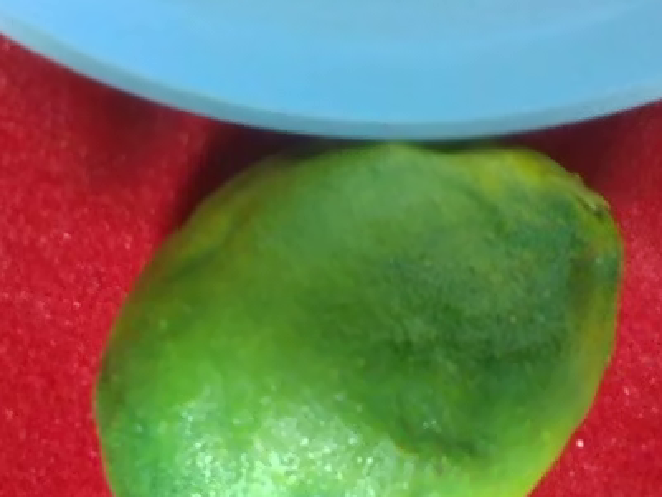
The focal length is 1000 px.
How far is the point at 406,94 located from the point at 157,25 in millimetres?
37

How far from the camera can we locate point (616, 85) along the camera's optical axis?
137mm

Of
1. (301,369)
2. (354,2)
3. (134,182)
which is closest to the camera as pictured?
(301,369)

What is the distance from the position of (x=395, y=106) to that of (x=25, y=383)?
0.098m

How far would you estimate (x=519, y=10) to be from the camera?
0.151 meters

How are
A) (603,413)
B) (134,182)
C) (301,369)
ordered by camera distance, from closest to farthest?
(301,369) < (134,182) < (603,413)

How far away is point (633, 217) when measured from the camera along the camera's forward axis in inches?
7.05

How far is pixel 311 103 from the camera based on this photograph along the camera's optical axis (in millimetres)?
139

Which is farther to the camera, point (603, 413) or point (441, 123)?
point (603, 413)

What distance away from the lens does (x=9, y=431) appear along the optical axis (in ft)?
0.649

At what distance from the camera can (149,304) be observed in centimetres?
14.0

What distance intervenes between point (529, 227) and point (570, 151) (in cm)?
4.8

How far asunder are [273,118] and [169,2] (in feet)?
0.083

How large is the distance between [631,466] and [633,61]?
9.3 cm

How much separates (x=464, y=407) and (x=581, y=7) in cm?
6.3

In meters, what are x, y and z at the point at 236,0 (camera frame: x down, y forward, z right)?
(-0.037, 0.149, -0.014)

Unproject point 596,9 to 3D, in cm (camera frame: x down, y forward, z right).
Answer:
(-3.5, 14.9, 3.9)

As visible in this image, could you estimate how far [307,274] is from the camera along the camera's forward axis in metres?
0.127

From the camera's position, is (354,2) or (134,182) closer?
(354,2)

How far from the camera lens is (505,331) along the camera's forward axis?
12.7 cm

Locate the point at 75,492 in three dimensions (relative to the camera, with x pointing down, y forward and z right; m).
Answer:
(0.050, 0.204, -0.052)

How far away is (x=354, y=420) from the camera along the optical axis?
125 mm

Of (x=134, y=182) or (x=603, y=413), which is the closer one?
(x=134, y=182)
